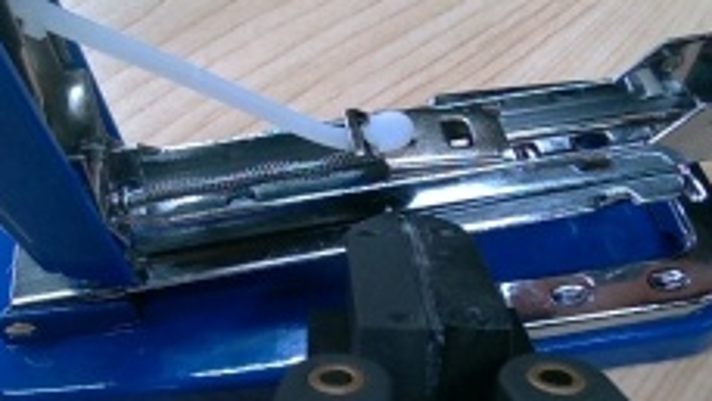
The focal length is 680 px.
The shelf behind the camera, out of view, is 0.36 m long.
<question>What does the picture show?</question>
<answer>The picture shows an opened blue stapler on a wood-grain surface, with part of a black gripper in front of it.</answer>
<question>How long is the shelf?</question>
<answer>0.36 m</answer>
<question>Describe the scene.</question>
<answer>A blue and silver metal stapler lies open on a light wood-grain surface. A translucent white plastic strip runs from its raised blue part down to the metal mechanism, near a coiled spring. A black gripper part with two round brass-coloured fittings is in front of it at the bottom.</answer>
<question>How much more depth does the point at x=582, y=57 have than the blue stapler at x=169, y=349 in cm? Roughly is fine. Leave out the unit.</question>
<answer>7</answer>
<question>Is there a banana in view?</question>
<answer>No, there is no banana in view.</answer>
